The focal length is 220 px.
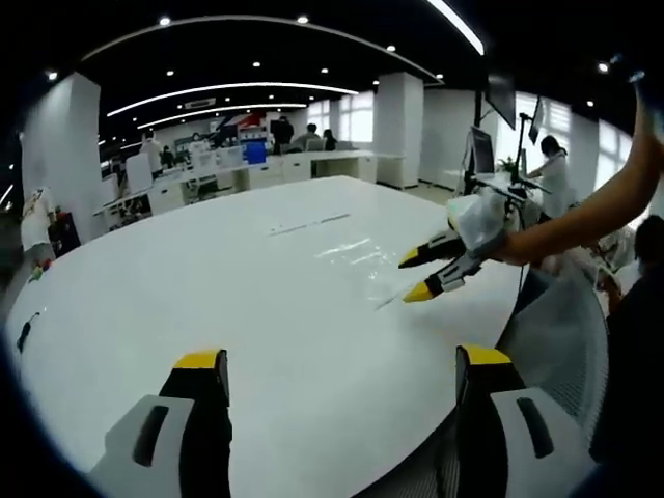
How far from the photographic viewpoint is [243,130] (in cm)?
535.1

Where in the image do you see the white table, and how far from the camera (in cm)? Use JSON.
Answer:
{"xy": [259, 301], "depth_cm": 36.8}

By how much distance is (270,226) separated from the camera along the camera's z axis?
65.8 centimetres

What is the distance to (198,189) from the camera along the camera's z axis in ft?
11.228

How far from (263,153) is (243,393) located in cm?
257.3

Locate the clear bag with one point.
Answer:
[358, 254]

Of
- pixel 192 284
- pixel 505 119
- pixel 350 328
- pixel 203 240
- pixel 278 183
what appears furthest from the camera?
pixel 278 183

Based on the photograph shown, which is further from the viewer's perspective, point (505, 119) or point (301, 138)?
point (301, 138)

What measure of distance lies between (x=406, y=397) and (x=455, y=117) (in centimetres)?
558.5

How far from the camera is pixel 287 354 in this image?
0.275 m

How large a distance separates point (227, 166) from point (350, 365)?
2617mm

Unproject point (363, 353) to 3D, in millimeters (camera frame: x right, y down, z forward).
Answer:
(35, 142, 280)

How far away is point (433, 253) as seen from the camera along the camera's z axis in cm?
32.9

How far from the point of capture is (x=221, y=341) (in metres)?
0.280

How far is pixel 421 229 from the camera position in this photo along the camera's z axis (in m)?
0.656

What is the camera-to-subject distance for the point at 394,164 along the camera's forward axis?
4461 millimetres

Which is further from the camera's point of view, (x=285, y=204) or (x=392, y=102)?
(x=392, y=102)

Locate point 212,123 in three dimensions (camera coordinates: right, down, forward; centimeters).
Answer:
(-368.8, -369.5, 488.7)

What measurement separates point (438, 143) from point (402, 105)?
133.3 centimetres
